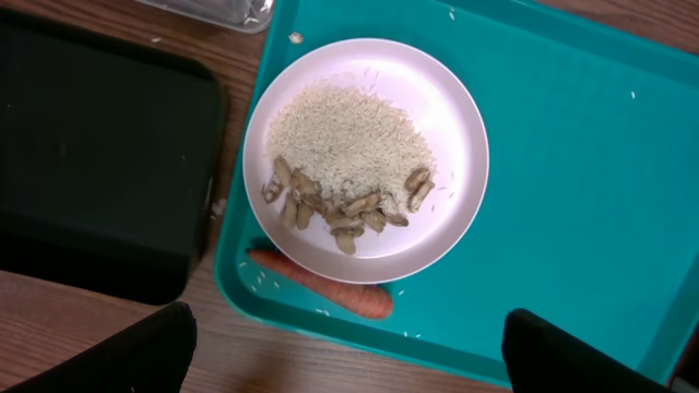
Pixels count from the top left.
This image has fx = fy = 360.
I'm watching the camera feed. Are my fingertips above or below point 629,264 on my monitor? In the picture, the fingertips are below point 629,264.
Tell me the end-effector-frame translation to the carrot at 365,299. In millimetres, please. The hand-frame displacement from the fingertips to the carrot at 365,299 is 13mm to the right, 131mm down and 154mm forward.
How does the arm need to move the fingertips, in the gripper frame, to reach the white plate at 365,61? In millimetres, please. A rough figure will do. 11mm to the right, 47mm up and 213mm forward to get there.
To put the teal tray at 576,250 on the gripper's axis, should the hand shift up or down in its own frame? For pointing at the teal tray at 576,250, the required vertical shift in the gripper's own frame is down.
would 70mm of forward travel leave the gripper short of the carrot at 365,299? Yep.
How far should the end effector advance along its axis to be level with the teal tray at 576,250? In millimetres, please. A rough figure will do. 184mm.
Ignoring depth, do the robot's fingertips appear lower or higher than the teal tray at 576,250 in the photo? In the photo, the robot's fingertips appear lower than the teal tray at 576,250.
